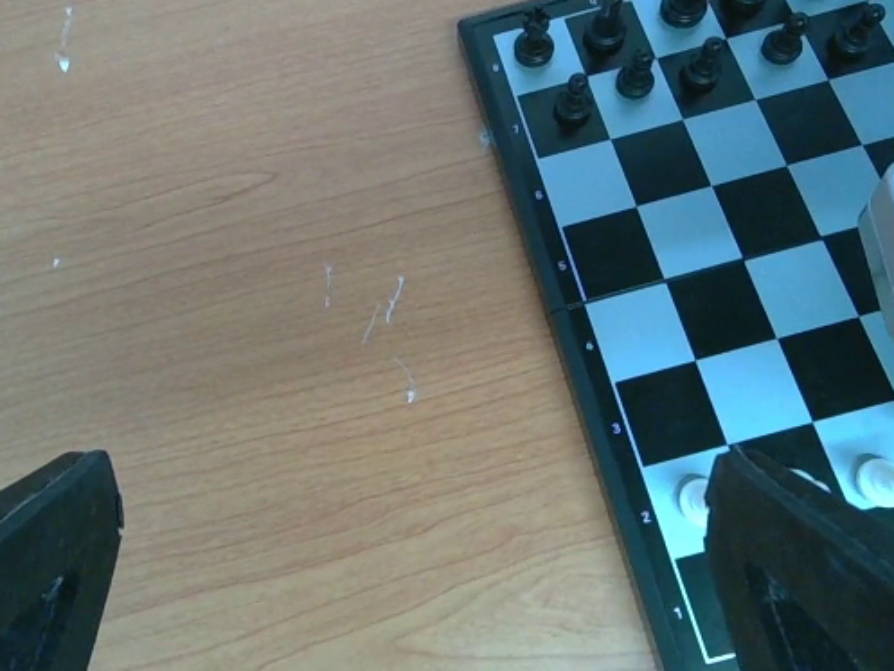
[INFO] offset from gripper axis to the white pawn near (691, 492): 3.9 inches right; 4.4 inches down.
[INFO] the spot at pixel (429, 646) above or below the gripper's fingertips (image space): Below.
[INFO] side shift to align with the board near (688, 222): 4.3 inches right.
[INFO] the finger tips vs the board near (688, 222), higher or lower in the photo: Lower.
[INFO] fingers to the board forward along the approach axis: 7.3 inches.
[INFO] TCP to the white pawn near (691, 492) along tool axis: 4.5 inches.
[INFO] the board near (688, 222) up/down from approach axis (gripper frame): 1.5 inches down.
